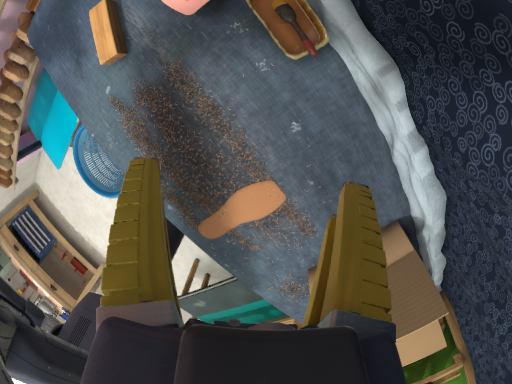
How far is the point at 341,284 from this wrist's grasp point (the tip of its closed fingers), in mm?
91

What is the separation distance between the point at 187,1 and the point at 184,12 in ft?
0.06

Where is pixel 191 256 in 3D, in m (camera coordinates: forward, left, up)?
(1.925, 0.615, -0.615)

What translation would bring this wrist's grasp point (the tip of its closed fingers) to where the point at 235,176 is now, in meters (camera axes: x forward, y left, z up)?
(0.308, 0.040, 0.035)

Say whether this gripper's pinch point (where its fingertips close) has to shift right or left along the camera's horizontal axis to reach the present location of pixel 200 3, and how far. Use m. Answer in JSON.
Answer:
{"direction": "left", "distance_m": 0.076}

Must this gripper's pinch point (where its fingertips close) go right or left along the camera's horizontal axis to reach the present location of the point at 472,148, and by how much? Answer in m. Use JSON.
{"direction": "right", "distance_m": 0.258}

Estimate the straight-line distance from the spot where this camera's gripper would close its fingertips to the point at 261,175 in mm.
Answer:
301

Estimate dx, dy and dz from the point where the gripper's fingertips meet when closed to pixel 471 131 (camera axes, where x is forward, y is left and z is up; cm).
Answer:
(0.4, -25.3, 7.2)

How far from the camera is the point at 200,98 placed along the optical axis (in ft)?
1.22

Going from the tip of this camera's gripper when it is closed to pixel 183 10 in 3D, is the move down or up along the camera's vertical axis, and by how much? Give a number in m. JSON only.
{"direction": "up", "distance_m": 0.269}

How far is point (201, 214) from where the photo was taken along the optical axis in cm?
51.7

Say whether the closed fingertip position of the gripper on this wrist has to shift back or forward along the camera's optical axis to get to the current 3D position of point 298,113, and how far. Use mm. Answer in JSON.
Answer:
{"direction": "forward", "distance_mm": 229}

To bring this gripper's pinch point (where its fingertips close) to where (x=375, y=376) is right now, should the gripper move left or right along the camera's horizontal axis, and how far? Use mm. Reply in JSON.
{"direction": "right", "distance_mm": 36}

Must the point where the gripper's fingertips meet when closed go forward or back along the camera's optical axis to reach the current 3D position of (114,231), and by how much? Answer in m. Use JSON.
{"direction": "back", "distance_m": 0.076}

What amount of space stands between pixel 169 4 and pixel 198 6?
0.05 meters

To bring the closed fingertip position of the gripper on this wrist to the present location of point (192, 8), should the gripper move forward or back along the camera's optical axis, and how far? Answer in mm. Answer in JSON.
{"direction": "forward", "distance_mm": 76}

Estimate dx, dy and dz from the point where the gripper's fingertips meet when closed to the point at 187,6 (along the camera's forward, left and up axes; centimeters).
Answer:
(7.4, 9.6, 27.3)

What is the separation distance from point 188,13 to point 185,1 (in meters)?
0.02

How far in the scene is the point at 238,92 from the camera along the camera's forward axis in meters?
0.36

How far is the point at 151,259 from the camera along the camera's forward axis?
6.6cm
